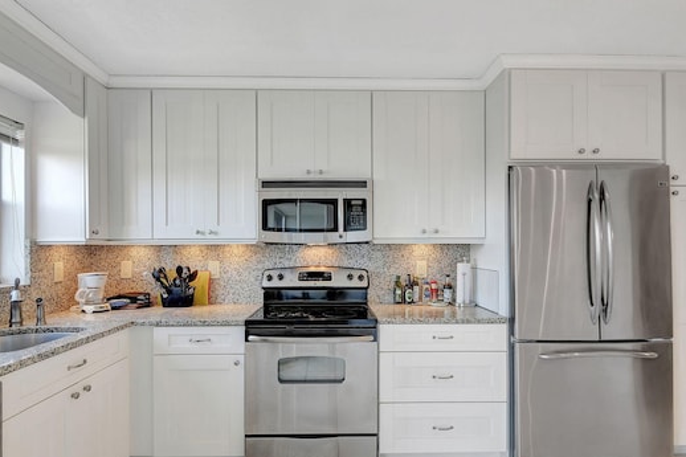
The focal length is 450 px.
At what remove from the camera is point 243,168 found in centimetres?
299

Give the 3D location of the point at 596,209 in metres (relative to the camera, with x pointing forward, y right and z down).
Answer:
(2.56, 1.43, -0.10)

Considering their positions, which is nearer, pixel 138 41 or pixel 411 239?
pixel 138 41

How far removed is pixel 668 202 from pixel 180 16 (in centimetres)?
283

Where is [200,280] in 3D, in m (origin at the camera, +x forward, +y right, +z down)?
(3.23, -1.03, 0.37)

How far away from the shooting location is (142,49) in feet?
8.32

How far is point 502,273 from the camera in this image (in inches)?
107

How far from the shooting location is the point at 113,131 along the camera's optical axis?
2954 millimetres

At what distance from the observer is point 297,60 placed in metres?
2.67

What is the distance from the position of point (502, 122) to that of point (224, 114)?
177 cm

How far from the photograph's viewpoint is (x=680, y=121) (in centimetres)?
273

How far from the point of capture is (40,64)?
2.32 m

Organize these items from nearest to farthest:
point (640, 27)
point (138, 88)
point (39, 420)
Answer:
point (39, 420), point (640, 27), point (138, 88)

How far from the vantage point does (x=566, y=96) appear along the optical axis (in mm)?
2681

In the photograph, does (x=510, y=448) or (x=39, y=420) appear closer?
(x=39, y=420)

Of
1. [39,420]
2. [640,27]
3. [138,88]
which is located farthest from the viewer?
[138,88]

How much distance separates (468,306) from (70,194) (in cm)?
264

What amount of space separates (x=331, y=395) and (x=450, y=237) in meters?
1.28

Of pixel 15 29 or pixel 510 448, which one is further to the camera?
pixel 510 448

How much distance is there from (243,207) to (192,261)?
2.15 feet

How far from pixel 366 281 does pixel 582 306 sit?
53.0 inches

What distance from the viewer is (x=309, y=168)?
9.82 feet

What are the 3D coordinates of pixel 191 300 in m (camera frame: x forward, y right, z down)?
(3.13, -1.06, 0.50)
